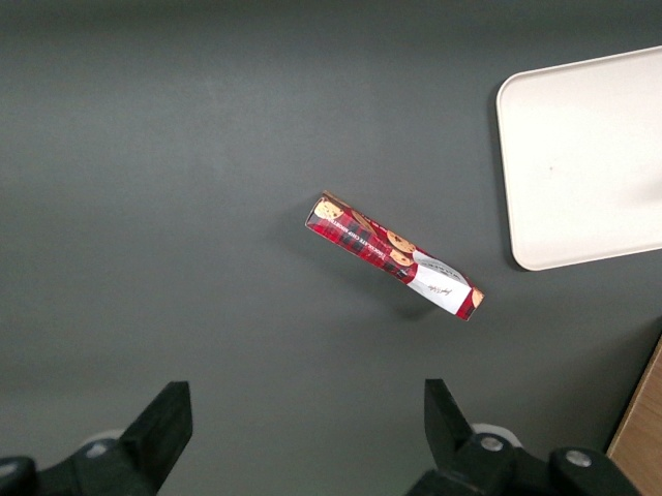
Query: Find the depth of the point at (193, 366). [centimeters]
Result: 59.7 cm
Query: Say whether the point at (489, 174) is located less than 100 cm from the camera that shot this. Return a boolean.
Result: true
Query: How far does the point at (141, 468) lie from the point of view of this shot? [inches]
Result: 4.3 in
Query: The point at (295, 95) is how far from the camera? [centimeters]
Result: 53.0 cm
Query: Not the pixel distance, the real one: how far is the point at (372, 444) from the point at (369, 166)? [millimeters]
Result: 422 mm
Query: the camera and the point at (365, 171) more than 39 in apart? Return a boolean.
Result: false
